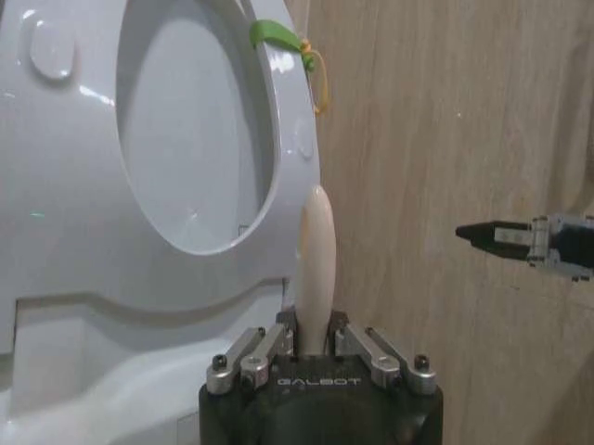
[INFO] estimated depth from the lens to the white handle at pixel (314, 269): 17 cm
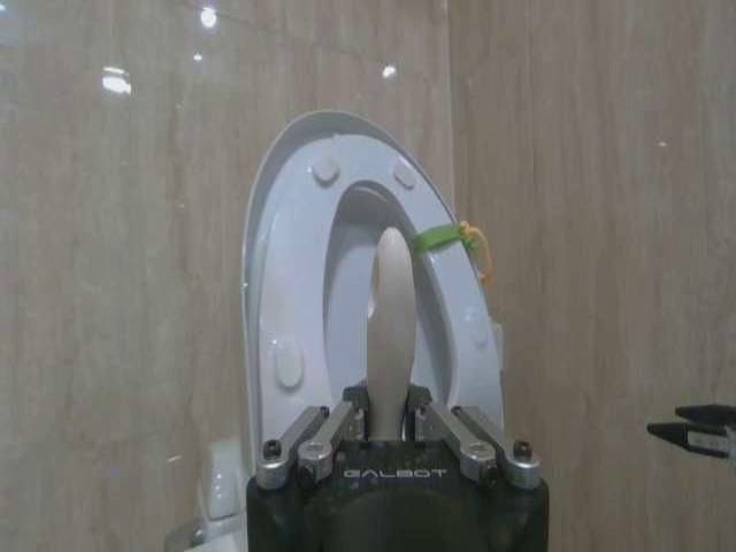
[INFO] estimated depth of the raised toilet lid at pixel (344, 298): 54 cm
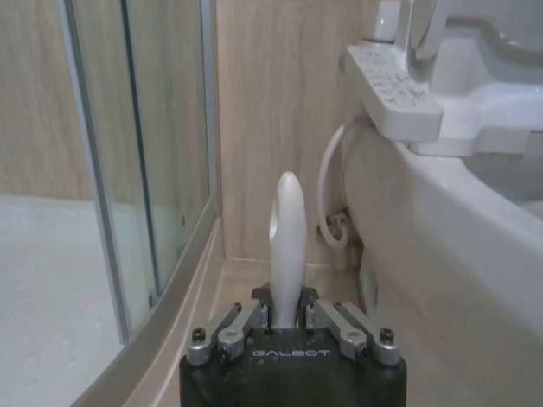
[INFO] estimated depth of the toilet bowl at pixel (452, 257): 33 cm
